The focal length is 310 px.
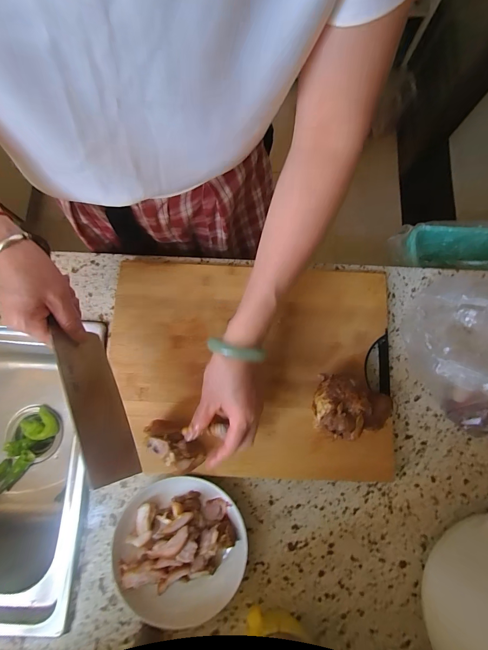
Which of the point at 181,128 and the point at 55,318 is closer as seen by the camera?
the point at 181,128

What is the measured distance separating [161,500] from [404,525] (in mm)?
332

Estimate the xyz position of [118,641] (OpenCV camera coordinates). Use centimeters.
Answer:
(-15.7, 39.5, 38.2)

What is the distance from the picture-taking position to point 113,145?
0.248 meters

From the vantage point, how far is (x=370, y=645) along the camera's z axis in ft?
1.276

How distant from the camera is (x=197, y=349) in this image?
0.430m

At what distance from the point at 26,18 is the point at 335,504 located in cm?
53.8

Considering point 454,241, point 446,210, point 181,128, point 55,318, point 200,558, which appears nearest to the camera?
point 181,128

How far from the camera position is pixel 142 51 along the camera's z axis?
0.595 feet

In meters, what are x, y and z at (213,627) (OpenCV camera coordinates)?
(-0.038, 0.384, 0.388)

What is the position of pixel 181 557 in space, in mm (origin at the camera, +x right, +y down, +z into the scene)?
(-76, 285, 374)

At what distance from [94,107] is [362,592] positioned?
59.5cm

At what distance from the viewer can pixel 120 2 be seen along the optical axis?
158 mm

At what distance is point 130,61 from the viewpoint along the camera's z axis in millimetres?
186

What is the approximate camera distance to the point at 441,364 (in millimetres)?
393

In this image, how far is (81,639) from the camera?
38.1 cm

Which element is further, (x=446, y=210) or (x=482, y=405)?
(x=446, y=210)

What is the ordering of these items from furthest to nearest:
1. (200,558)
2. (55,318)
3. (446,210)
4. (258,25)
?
(446,210)
(200,558)
(55,318)
(258,25)

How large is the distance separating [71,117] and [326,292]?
0.346 m

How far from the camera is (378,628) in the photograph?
1.291ft

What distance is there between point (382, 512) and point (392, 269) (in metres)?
0.357

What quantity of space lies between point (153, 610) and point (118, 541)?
9.0cm
